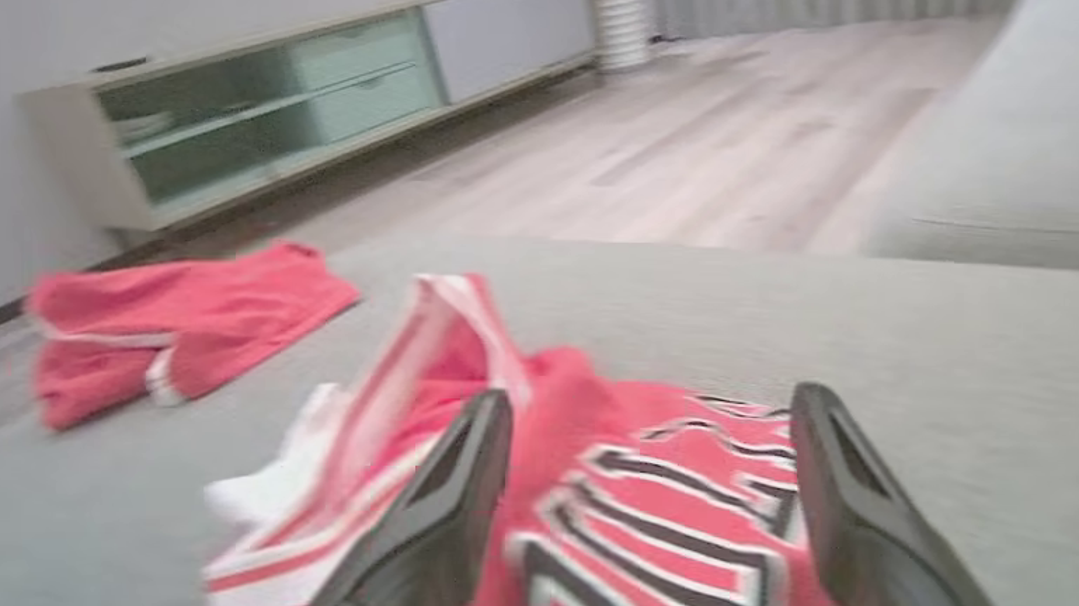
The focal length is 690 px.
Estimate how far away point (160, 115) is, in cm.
174.3
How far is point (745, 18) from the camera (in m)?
3.669
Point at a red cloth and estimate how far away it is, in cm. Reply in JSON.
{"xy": [169, 327], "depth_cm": 38.9}
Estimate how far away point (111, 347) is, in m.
0.404
